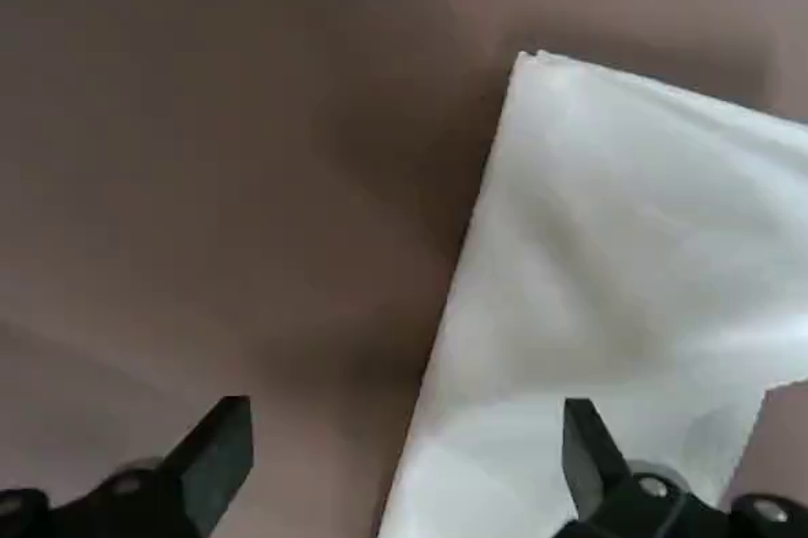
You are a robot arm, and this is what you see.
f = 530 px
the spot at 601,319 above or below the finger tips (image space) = Above.
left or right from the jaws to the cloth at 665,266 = Right.
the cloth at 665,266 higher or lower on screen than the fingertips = Higher.
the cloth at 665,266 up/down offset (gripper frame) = Up by 3.1 centimetres.
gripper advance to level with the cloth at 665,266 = 5.5 centimetres.
